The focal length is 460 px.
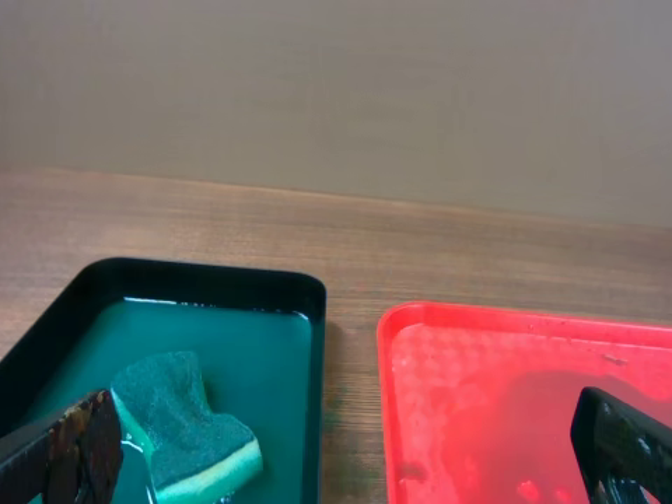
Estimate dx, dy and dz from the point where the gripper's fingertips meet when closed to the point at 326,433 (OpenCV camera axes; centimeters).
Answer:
(-0.7, 8.2, 19.4)

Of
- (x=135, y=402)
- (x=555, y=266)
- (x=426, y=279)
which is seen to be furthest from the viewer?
(x=555, y=266)

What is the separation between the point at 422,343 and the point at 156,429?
0.206 meters

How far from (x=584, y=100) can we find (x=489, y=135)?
0.400 ft

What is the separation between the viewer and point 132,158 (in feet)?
1.916

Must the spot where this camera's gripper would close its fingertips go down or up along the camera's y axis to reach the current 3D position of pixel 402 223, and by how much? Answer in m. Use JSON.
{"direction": "up", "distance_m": 0.069}

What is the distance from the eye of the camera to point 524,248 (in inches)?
21.14

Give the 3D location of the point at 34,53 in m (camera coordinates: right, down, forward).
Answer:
(-0.341, -0.224, 0.520)

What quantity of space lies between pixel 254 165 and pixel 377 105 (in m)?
0.174

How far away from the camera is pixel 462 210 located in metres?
0.616

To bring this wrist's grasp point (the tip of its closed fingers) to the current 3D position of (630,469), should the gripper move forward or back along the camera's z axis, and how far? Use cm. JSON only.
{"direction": "back", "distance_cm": 1.9}

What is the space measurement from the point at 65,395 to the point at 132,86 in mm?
385

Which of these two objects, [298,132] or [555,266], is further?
[298,132]

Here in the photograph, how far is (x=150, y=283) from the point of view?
0.371m

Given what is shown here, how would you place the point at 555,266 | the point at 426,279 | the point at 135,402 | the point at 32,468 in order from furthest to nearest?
the point at 555,266, the point at 426,279, the point at 135,402, the point at 32,468

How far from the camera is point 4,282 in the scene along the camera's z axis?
38.8cm

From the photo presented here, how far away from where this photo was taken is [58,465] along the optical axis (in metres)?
0.077

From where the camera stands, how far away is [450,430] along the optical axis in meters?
0.296

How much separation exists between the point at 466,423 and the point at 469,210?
1.220 ft

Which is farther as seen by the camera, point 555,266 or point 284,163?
point 284,163

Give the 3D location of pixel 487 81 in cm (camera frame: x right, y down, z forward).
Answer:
(18.3, -20.5, 54.1)

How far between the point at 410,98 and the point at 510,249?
0.217 metres

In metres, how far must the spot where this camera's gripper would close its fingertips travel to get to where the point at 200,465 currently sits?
0.172

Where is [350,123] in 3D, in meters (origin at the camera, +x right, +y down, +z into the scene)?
(0.019, -0.159, 0.565)

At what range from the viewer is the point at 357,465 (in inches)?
10.69

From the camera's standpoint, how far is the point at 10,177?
0.562 metres
